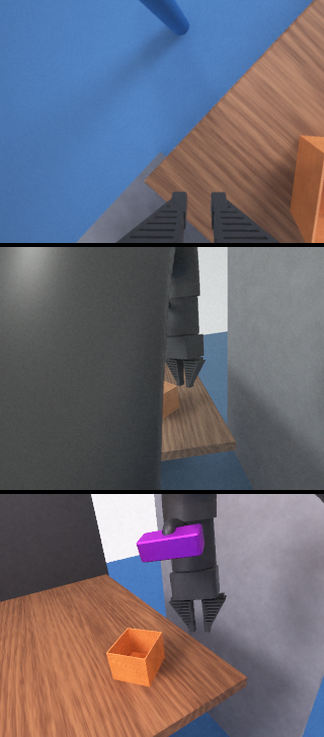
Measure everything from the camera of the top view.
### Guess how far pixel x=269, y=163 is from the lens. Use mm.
278 mm

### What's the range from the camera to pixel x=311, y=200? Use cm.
21.6 cm

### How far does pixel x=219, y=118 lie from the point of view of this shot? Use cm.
28.6 cm

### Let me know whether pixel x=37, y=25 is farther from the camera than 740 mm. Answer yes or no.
yes

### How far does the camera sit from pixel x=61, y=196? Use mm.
1517 mm

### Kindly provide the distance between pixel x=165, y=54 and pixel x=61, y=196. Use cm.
101.2 cm

